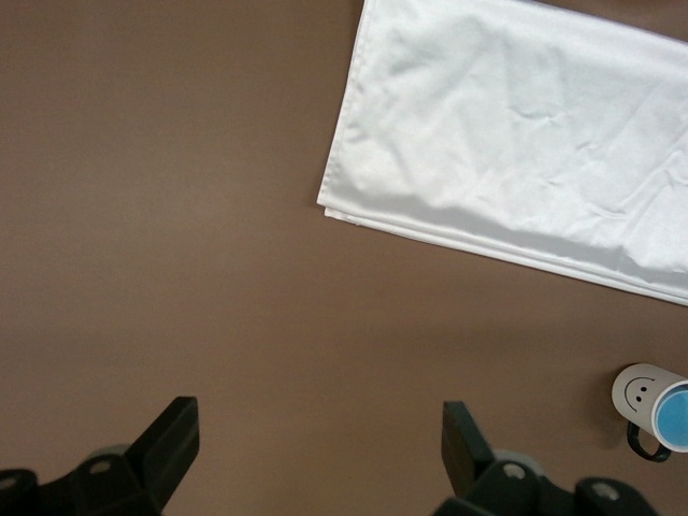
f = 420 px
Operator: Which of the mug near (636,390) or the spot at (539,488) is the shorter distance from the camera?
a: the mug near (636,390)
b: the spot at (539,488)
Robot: b
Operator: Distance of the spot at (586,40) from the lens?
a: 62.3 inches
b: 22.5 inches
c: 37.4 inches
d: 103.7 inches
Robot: b
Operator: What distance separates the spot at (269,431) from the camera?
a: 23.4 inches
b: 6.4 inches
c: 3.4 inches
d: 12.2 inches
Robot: a
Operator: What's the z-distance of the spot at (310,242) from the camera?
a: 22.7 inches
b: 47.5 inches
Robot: a
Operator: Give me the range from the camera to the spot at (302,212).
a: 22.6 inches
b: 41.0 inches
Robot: a
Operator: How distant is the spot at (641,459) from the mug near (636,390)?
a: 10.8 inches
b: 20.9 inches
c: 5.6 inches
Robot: c
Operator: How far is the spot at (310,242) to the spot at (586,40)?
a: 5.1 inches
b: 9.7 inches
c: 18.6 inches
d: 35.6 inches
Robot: c
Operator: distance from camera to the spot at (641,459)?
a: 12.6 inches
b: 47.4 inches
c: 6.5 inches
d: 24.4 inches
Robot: d
